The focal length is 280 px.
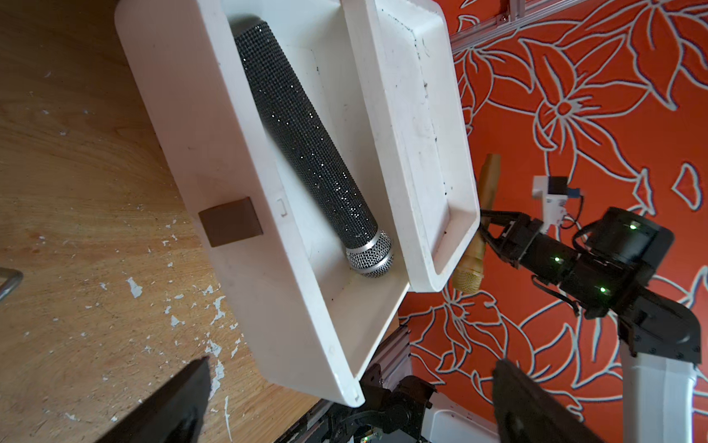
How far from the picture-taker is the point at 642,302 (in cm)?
36.1

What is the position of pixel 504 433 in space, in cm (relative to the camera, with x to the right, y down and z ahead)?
(4.5, 5.9, 8.7)

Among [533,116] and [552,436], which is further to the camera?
[533,116]

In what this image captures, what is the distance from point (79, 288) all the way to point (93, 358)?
0.192 ft

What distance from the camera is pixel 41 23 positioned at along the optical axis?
0.747 ft

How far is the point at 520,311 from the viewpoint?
0.714 meters

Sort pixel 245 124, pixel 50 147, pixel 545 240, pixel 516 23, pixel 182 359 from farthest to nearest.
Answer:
1. pixel 516 23
2. pixel 545 240
3. pixel 182 359
4. pixel 50 147
5. pixel 245 124

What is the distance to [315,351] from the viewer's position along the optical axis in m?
0.169

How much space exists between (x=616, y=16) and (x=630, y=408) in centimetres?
71.9

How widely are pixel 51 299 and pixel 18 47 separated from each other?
19.2 centimetres

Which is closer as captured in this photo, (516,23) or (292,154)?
(292,154)

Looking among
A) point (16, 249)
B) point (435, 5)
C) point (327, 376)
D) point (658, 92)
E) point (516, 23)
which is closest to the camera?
point (327, 376)

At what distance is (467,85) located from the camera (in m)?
0.768

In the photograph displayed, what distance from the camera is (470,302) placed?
0.773 m

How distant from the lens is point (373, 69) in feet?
0.725

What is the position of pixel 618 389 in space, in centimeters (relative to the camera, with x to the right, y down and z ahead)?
(56.7, 33.7, 62.5)

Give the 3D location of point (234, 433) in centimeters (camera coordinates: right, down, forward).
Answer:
(-14.6, 24.1, 34.3)

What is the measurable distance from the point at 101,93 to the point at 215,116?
0.224 m

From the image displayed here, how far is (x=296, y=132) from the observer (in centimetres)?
21.3

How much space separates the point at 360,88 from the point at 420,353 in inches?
30.96

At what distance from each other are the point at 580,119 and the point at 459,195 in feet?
1.558

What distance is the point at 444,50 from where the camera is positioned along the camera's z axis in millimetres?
355

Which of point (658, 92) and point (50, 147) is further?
point (658, 92)
